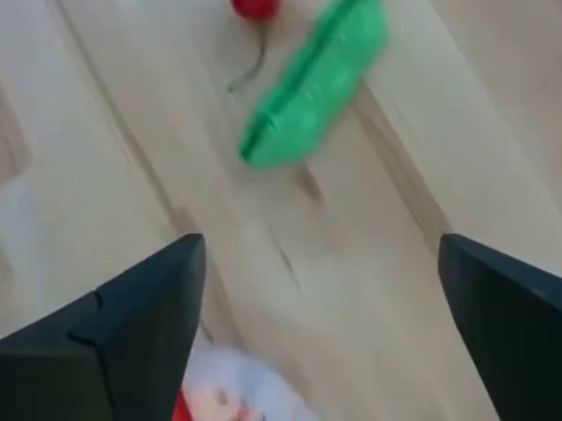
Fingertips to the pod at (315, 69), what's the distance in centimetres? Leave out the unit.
10.4

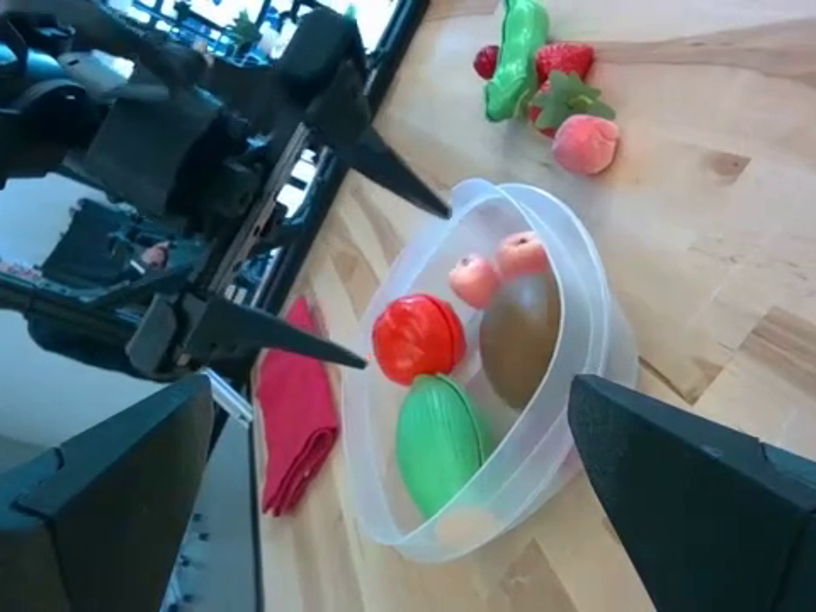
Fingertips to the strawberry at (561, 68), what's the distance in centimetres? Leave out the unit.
27.9

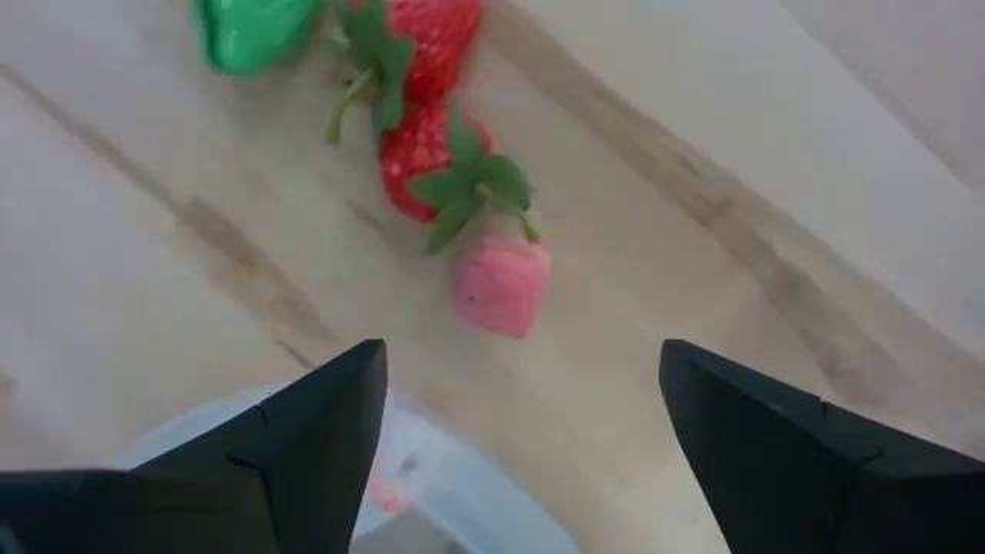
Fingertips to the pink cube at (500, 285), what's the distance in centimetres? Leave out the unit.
3.4

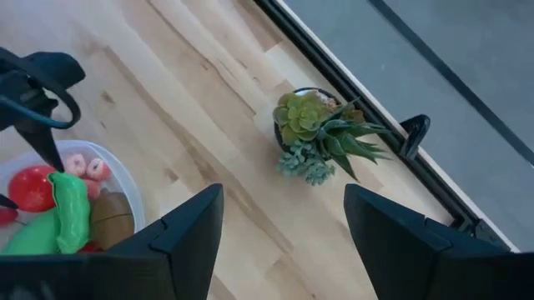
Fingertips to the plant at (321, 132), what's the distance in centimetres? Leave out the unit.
22.6

